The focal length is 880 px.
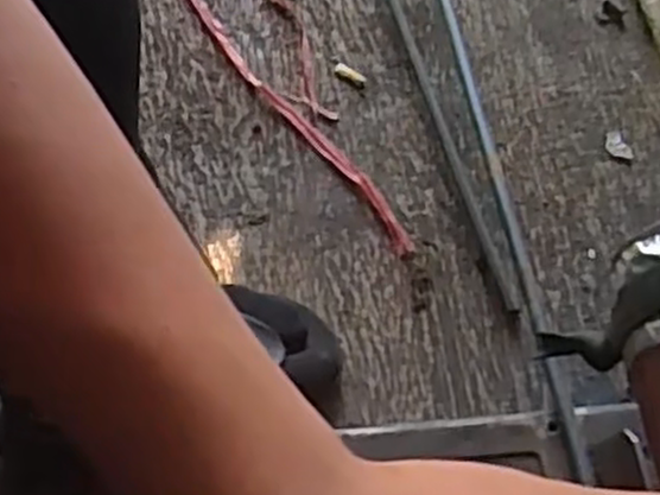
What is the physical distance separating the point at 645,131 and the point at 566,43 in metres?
0.113

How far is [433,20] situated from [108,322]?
2.397 ft

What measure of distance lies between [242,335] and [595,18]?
76.9cm

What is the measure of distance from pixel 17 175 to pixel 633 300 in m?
0.318

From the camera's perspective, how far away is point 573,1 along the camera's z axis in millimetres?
890

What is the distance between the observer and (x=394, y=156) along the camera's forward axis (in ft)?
2.591

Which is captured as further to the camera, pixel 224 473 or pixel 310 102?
pixel 310 102

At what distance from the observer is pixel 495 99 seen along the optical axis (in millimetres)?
830

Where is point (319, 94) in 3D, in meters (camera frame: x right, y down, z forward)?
(-0.010, -0.143, 0.813)

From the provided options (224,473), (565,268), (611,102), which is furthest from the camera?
(611,102)

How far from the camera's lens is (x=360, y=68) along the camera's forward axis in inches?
32.59

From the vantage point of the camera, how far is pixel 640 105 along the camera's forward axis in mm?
845

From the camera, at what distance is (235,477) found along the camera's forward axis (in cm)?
19.3

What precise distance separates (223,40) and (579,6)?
0.360 m

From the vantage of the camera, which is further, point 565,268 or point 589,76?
point 589,76

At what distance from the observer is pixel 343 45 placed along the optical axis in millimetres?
838

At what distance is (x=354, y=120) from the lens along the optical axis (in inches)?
31.57

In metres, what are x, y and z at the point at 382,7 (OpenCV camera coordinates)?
(0.052, -0.237, 0.857)

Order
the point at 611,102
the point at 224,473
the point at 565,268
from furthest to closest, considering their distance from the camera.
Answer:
the point at 611,102, the point at 565,268, the point at 224,473

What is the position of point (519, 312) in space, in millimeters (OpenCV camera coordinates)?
(152, 51, 730)

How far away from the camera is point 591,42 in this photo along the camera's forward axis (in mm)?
868

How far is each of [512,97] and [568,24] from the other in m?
0.110

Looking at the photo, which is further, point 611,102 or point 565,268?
point 611,102
